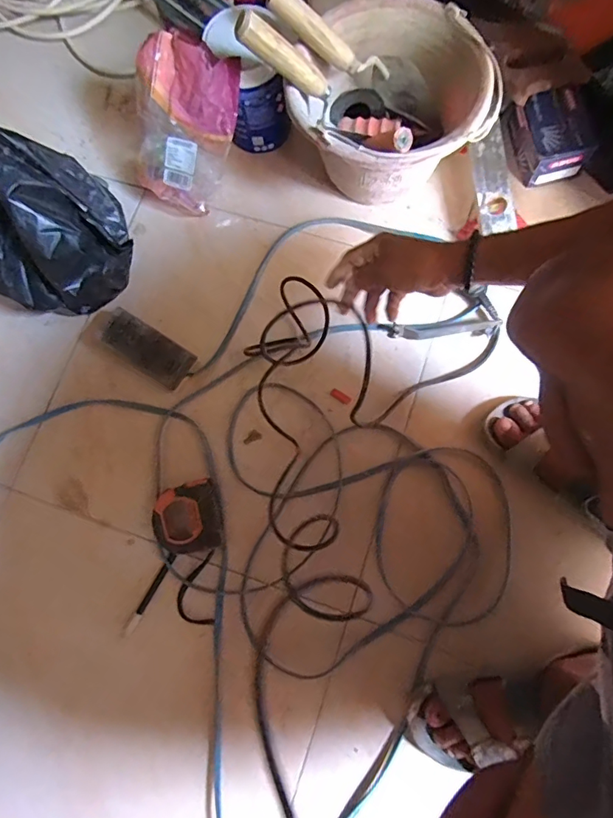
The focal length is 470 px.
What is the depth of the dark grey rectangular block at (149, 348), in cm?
66.7
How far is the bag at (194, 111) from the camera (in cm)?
66.4
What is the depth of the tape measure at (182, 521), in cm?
61.3
